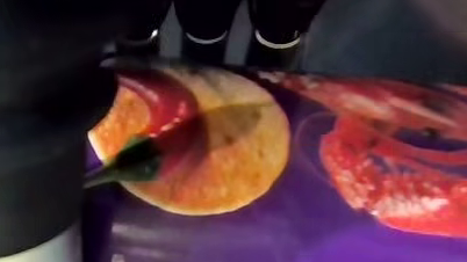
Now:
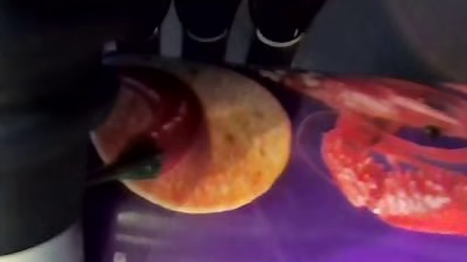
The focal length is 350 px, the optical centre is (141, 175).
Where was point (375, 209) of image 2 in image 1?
moved
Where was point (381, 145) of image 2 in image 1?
moved
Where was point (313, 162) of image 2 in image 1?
moved
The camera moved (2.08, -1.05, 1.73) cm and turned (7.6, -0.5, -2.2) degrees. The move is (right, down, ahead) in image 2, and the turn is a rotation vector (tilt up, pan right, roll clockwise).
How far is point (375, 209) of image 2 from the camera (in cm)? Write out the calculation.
Match in image 1: it moved, so can't triangulate
Depth by eye ≈ 7.2 cm
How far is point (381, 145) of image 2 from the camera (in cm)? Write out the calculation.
Match in image 1: it moved, so can't triangulate
Depth by eye ≈ 7.5 cm
